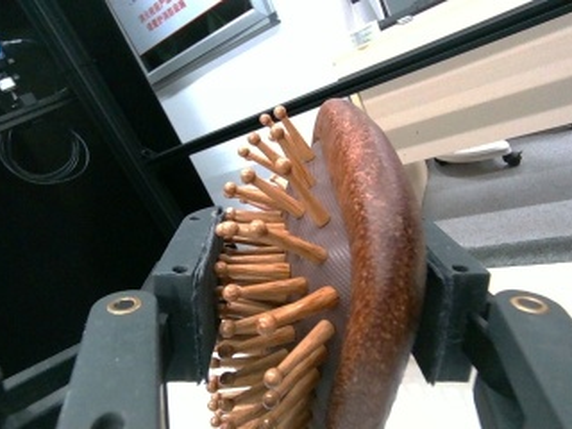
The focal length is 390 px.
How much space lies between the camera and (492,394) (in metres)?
0.072

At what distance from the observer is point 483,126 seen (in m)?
1.188

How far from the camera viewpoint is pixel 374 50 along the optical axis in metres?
1.126

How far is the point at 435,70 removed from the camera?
113.5 centimetres

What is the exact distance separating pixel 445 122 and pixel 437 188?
23.02 inches

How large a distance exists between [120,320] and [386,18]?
150.1 centimetres

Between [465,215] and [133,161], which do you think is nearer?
[133,161]

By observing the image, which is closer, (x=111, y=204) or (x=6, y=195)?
(x=6, y=195)

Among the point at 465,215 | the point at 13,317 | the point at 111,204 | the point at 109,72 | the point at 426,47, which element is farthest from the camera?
the point at 465,215

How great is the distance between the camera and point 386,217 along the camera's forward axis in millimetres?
71

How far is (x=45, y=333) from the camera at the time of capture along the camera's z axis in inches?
47.31

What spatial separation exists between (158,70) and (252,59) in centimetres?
40.3

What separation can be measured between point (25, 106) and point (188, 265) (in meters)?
1.391

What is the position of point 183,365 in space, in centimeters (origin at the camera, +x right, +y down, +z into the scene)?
(-2.1, 3.1, 8.0)

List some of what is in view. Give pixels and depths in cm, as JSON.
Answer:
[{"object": "brush", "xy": [340, 286], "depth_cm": 7.9}]

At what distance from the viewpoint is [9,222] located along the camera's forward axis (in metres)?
1.153

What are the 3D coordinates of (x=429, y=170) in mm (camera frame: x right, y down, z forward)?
(700, -214, 1920)

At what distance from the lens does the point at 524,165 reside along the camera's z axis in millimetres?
1609
